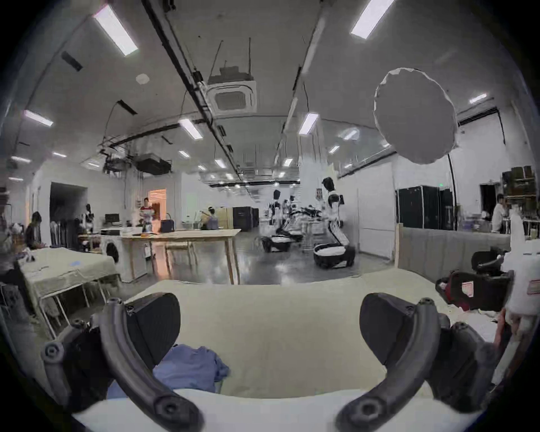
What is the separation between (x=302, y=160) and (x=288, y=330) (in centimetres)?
614.9

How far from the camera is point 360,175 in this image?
2985 mm

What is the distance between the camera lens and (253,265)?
9.810ft

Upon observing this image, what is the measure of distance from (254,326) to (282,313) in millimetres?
166

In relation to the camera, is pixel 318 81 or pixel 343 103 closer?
pixel 318 81

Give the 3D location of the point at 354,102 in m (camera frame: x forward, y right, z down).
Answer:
(4.429, 3.149, -4.262)

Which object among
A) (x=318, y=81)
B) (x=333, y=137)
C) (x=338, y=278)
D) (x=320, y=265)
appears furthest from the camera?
(x=333, y=137)

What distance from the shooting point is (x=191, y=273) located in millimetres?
2493

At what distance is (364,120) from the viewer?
5537 mm

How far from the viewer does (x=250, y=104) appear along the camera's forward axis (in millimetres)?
2774

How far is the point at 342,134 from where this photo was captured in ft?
22.628

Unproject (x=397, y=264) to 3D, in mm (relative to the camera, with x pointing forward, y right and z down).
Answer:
(1038, 1079, 409)

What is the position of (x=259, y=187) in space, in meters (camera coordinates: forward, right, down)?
(8.652, -0.584, -1.583)

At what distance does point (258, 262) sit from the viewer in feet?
10.406

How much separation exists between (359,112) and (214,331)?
757.8 cm

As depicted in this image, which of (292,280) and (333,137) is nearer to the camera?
(292,280)

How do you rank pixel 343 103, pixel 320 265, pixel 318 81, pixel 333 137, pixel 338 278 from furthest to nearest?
pixel 333 137 → pixel 343 103 → pixel 318 81 → pixel 320 265 → pixel 338 278

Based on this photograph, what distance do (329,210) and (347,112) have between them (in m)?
5.429

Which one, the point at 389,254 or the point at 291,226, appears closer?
the point at 389,254

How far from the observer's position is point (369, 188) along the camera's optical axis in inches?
108.82

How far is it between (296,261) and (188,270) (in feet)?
6.794

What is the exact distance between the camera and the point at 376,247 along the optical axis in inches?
103.85

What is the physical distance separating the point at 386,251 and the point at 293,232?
2.970 meters
